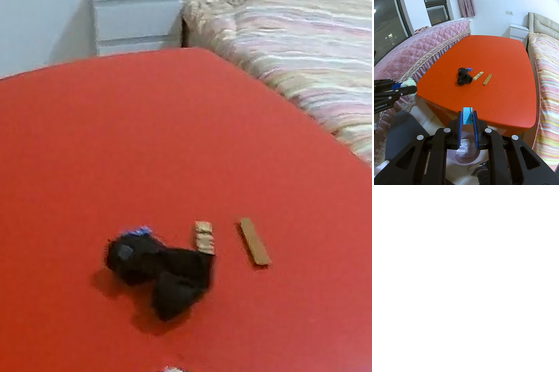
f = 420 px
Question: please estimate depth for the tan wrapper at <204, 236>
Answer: about 35.5 cm

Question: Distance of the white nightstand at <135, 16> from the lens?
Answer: about 162.4 cm

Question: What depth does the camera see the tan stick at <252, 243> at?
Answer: about 35.3 cm

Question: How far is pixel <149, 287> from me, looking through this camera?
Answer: about 31.6 cm

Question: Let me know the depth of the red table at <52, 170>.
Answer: about 45.6 cm

